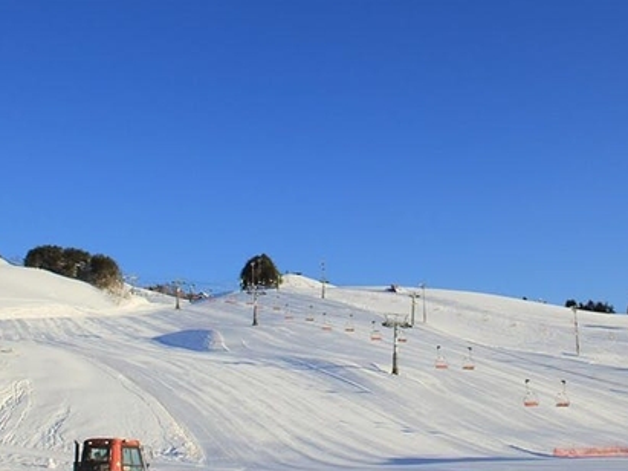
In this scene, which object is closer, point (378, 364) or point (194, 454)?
point (194, 454)

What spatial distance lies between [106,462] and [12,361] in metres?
43.7

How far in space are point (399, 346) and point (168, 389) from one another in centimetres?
2680

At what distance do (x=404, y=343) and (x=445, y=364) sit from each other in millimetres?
11584

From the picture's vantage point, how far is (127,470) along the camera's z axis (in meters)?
20.4

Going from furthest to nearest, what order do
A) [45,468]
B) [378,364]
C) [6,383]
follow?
[378,364] > [6,383] > [45,468]

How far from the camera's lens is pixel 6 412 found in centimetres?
4905

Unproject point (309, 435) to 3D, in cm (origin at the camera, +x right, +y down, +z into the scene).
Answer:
(-21, 1002, 4591)

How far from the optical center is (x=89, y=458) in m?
20.8

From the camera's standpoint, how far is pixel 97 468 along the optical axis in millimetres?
20064

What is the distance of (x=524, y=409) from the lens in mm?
55177

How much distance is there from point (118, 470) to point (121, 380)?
38491 mm

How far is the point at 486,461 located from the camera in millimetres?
37964

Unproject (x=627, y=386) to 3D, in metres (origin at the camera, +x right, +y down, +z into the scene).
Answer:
(22.61, 10.87, 64.73)

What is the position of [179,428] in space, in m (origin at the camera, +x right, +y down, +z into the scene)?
(-6.79, 9.79, 46.60)

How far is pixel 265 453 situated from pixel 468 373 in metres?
26.6

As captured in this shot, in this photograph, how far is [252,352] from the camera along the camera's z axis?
72.8m

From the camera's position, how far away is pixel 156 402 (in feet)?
170

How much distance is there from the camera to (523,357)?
76341 mm

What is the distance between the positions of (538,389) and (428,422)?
42.7 feet

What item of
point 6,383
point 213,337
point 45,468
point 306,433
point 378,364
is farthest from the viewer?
point 213,337

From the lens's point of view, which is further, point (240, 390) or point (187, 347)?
point (187, 347)

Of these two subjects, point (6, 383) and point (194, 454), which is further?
point (6, 383)
